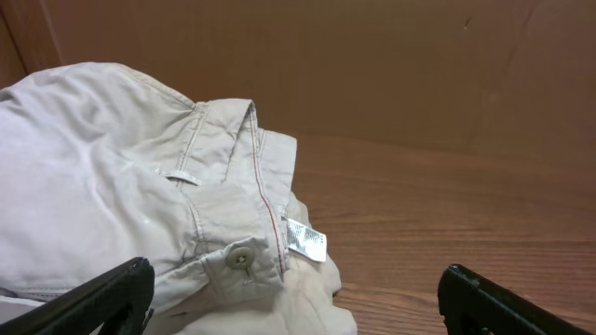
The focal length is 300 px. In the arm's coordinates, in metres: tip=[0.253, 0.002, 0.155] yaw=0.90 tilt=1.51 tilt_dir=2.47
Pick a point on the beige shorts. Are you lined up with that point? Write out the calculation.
Beige shorts: at (113, 177)
Where the gripper would land if lowered vertically: below the image
Gap right in the image ≈ -0.120 m
Gap up in the image ≈ 0.106 m
Image right, in the arm's axes = (cos(yaw), sin(yaw)) = (cos(0.90), sin(0.90)) = (0.622, 0.783)
Image up, in the arm's axes = (-sin(yaw), cos(yaw)) = (-0.783, 0.622)
Move = gap right × image right + gap up × image up = -0.120 × (0.622, 0.783) + 0.106 × (-0.783, 0.622) = (-0.158, -0.028) m
Goal = tip + move = (0.253, 0.002) + (-0.158, -0.028) = (0.095, -0.026) m
Distance to move = √((-0.158)² + (-0.028)²) = 0.160 m
Lined up (within 0.02 m)? 0.160 ≥ 0.02, so no
